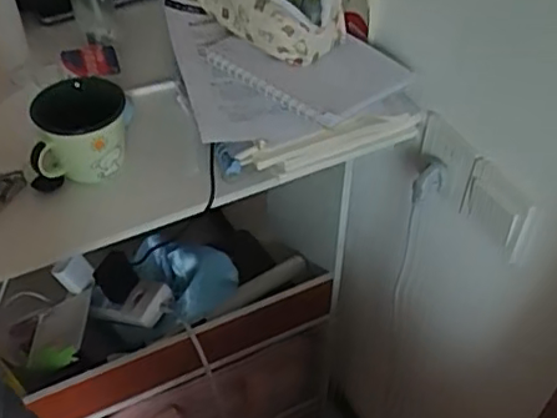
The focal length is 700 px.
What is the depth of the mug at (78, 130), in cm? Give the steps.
Endpoints: (79, 77), (79, 184)
Actual span ≈ 11.5 cm
Span in pixels = 184 − 77 = 107 px
Distance from the camera = focal length × actual span ÷ span in pixels = 700 × 11.5 ÷ 107 = 75.2 cm
